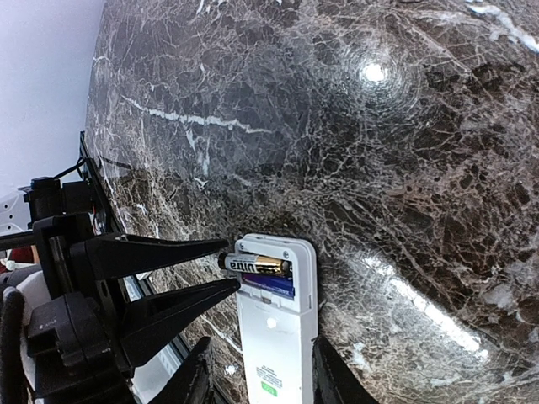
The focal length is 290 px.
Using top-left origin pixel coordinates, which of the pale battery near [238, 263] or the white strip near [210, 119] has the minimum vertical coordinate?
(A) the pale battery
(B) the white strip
B

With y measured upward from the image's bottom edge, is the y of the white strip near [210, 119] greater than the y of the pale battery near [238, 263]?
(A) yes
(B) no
A

